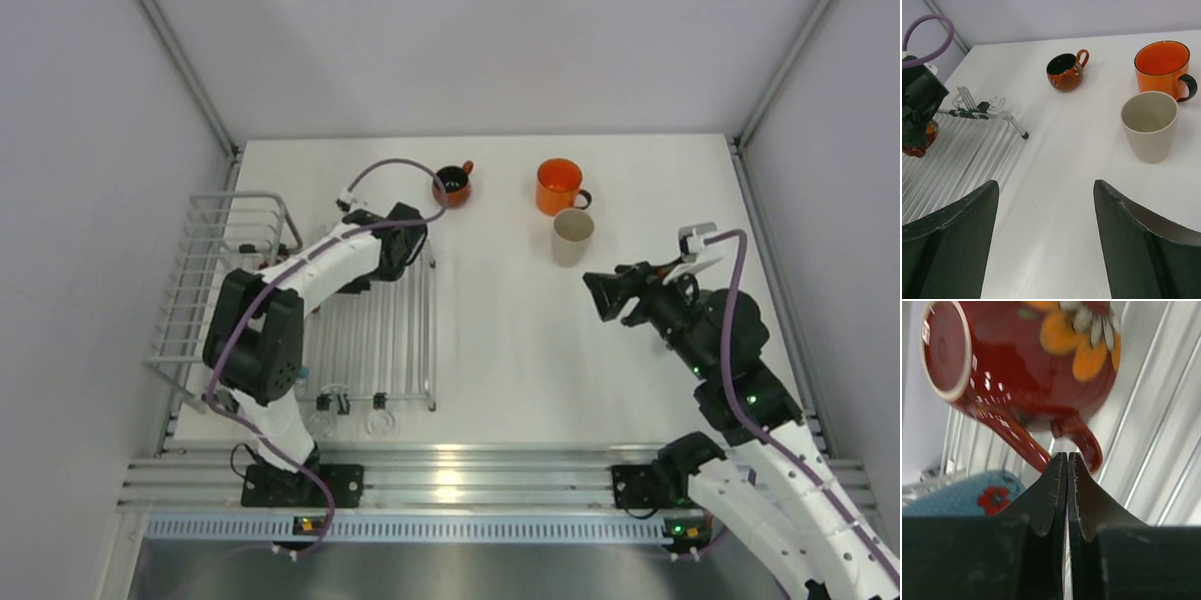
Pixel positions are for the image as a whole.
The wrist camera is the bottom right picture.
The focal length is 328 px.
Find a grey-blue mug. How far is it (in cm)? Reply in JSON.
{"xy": [973, 494], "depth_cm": 24.4}
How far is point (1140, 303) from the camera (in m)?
0.225
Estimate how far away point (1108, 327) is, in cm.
17.8
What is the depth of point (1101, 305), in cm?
17.7
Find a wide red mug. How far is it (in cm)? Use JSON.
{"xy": [1028, 344], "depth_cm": 15.4}
